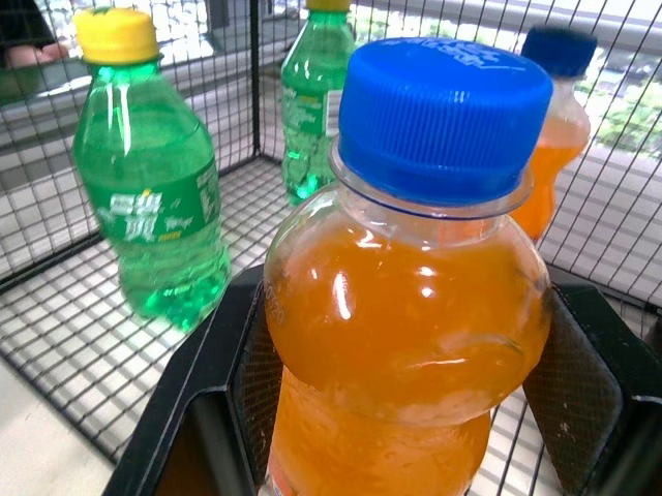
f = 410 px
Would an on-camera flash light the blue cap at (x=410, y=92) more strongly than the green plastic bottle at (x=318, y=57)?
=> yes
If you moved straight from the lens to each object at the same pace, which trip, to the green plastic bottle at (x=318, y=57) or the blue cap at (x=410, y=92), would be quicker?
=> the blue cap
